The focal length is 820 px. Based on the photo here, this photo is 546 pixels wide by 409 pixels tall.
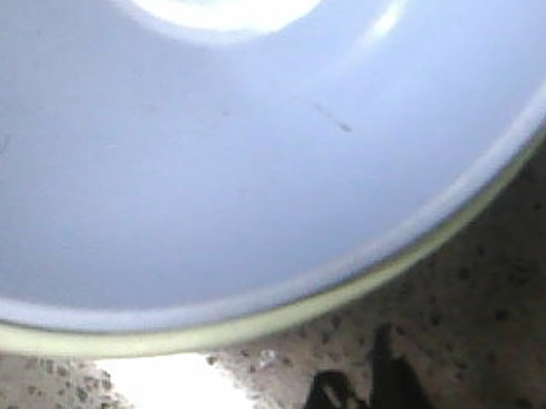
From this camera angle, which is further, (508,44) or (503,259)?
(503,259)

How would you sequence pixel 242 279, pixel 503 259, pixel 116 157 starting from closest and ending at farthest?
pixel 242 279
pixel 116 157
pixel 503 259

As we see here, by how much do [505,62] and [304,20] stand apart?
56mm

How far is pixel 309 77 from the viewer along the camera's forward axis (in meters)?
0.145

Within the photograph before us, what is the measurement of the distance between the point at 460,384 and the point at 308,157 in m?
0.054

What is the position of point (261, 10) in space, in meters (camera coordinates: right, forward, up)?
(-0.002, 0.156, 0.036)

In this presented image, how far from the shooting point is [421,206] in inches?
3.81

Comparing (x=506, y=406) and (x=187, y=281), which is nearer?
(x=187, y=281)

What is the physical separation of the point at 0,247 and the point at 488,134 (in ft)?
0.220

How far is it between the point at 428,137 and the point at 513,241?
0.171ft

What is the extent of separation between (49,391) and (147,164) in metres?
0.055

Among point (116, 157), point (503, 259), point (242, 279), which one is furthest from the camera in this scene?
point (503, 259)

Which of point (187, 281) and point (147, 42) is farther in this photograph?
point (147, 42)

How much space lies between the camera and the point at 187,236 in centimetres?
11.7

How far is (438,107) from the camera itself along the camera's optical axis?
11.5cm

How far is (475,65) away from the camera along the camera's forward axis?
112mm

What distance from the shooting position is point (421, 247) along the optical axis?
0.099 meters

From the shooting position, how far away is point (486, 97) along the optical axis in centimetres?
10.4

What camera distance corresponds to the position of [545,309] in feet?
0.495

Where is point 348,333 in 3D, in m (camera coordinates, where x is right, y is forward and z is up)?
(0.014, 0.155, -0.024)

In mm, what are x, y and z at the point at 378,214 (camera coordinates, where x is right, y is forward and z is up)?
(13, 103, -1)

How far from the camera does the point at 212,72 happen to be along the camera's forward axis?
0.491ft

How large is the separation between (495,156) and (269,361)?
76 millimetres
